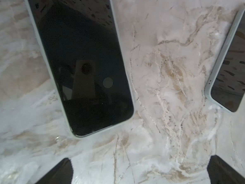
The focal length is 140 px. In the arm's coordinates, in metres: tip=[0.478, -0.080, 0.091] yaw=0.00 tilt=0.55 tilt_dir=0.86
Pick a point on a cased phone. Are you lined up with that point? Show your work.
Cased phone: pixel (79, 52)
Going straight down, the gripper lands at: (113, 128)
Error right in the image ≈ -0.036 m
Error up in the image ≈ 0.080 m
Image right, in the arm's axes = (cos(yaw), sin(yaw)) = (cos(0.00), sin(0.00)) = (1.000, 0.000)
Image up, in the arm's axes = (-sin(yaw), cos(yaw)) = (0.000, 1.000)
Move = error right · image right + error up · image up = -0.036 · (1.000, 0.000) + 0.080 · (0.000, 1.000) = (-0.036, 0.080) m
Goal = tip + move = (0.478, -0.080) + (-0.036, 0.080) = (0.442, 0.000) m
Distance to move = √((-0.036)² + 0.080²) = 0.088 m
Lined up (within 0.02 m)? 0.088 ≥ 0.02, so no
